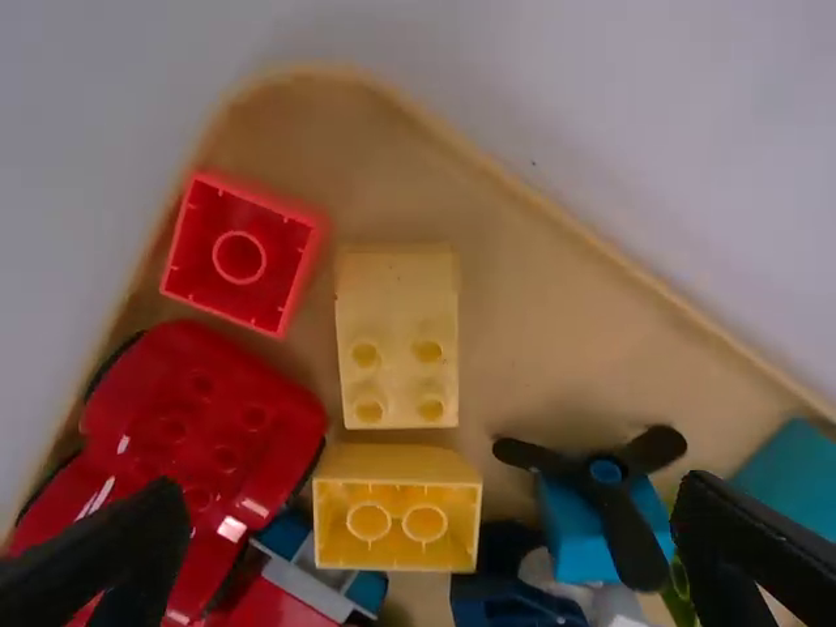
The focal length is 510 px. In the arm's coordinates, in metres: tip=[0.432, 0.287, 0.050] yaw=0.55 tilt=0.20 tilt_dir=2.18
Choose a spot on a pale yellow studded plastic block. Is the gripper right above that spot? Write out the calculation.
Pale yellow studded plastic block: pixel (397, 333)
Spot straight below the gripper: (433, 400)
Offset right in the picture ≈ -0.010 m
Offset up in the picture ≈ 0.019 m
Picture right, in the arm's axes = (cos(yaw), sin(yaw)) = (cos(0.55), sin(0.55)) = (0.853, 0.523)
Picture up, in the arm's axes = (-sin(yaw), cos(yaw)) = (-0.523, 0.853)
Move = offset right · picture right + offset up · picture up = -0.010 · (0.853, 0.523) + 0.019 · (-0.523, 0.853) = (-0.018, 0.011) m
Goal = tip + move = (0.432, 0.287) + (-0.018, 0.011) = (0.414, 0.298) m
Length of the move = √((-0.018)² + 0.011²) = 0.021 m
Lined up (within 0.02 m)? 0.021 ≥ 0.02, so no
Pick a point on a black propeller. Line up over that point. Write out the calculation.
Black propeller: pixel (627, 529)
Spot straight below the gripper: (433, 400)
Offset right in the picture ≈ 0.051 m
Offset up in the picture ≈ -0.031 m
Picture right, in the arm's axes = (cos(yaw), sin(yaw)) = (cos(0.55), sin(0.55)) = (0.853, 0.523)
Picture up, in the arm's axes = (-sin(yaw), cos(yaw)) = (-0.523, 0.853)
Move = offset right · picture right + offset up · picture up = 0.051 · (0.853, 0.523) + (-0.031) · (-0.523, 0.853) = (0.060, 0.000) m
Goal = tip + move = (0.432, 0.287) + (0.060, 0.000) = (0.492, 0.287) m
Length of the move = √(0.060² + 0.000²) = 0.060 m
Lined up before the move (within 0.02 m)? 0.060 ≥ 0.02, so no
